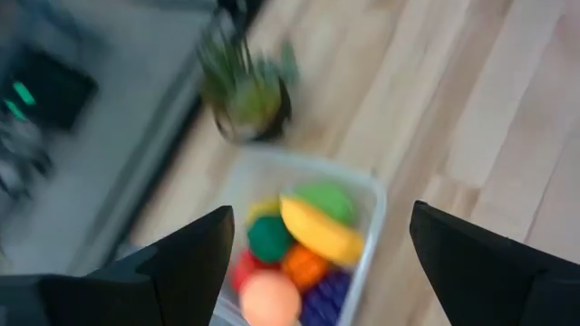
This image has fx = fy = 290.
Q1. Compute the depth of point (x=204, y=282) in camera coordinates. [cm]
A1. I'd estimate 8.1 centimeters.

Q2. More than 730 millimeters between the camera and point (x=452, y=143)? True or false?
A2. false

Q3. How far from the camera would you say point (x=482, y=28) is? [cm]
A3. That's 32.0 centimeters.

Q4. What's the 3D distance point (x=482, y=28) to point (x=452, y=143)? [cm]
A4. About 13.9 centimeters, straight-line.

